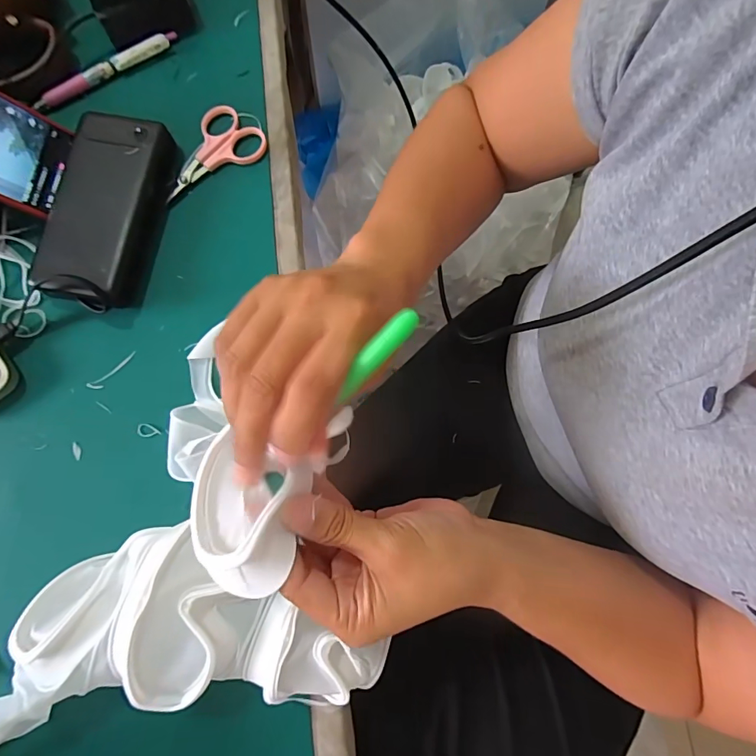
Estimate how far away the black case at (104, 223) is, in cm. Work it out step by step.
Edges: (147, 120), (90, 307)
True size parallel to the image plane ≈ 15.4 cm
Size in the image = √((147 - 90)² + (307 - 120)²) = 195 px
Focal length ≈ 440 px
Distance from the camera = focal length · true size / size in the image = 440 · 15.4 / 195 = 34.7 cm
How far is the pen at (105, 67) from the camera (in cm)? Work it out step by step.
Edges: (33, 108), (176, 34)
True size parallel to the image plane ≈ 13.9 cm
Size in the image = √((176 - 33)² + (108 - 34)²) = 161 px
Distance from the camera = focal length · true size / size in the image = 440 · 13.9 / 161 = 38.0 cm
